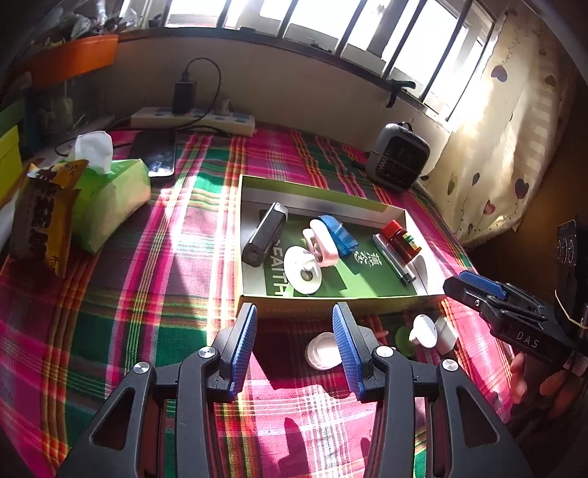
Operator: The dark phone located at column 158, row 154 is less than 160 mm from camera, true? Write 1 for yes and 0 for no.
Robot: 0
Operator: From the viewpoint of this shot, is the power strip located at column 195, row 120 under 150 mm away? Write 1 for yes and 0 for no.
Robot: 0
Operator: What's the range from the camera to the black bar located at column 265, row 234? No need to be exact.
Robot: 193 mm
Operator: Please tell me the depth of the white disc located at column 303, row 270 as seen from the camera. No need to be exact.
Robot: 189 mm
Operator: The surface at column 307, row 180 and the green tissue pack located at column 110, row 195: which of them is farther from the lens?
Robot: The surface at column 307, row 180
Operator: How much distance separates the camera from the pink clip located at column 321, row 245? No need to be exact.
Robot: 215 mm
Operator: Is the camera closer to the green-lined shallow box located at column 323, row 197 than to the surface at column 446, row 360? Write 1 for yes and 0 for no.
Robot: 0
